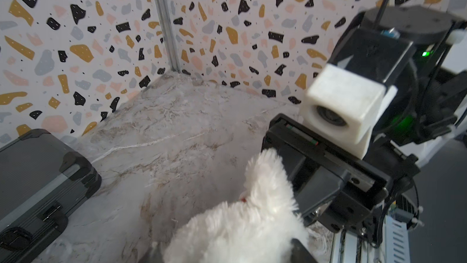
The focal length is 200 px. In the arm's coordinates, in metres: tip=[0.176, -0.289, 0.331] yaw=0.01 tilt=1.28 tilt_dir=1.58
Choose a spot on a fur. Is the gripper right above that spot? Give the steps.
Fur: pixel (227, 253)
Going straight down, the gripper lands at: (223, 257)
Gap right in the picture ≈ 0.002 m
Gap up in the picture ≈ 0.001 m
Picture right, in the arm's axes = (cos(yaw), sin(yaw)) = (cos(0.01), sin(0.01)) = (1.000, 0.010)
Picture up, in the arm's axes = (-sin(yaw), cos(yaw)) = (-0.010, 1.000)
Move = gap right × picture right + gap up × picture up = 0.002 × (1.000, 0.010) + 0.001 × (-0.010, 1.000) = (0.002, 0.001) m
Target = tip + move = (0.176, -0.289) + (0.002, 0.001) = (0.178, -0.288) m
Length of the move = √(0.002² + 0.001²) = 0.002 m
Lined up (within 0.02 m)? 0.002 < 0.02, so yes
